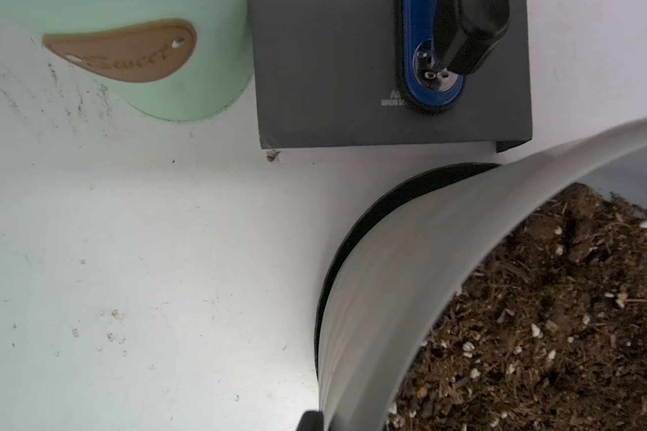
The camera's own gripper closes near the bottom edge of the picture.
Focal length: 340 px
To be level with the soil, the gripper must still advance 3.9 centimetres.
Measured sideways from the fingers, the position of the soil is 9.4 centimetres to the right.
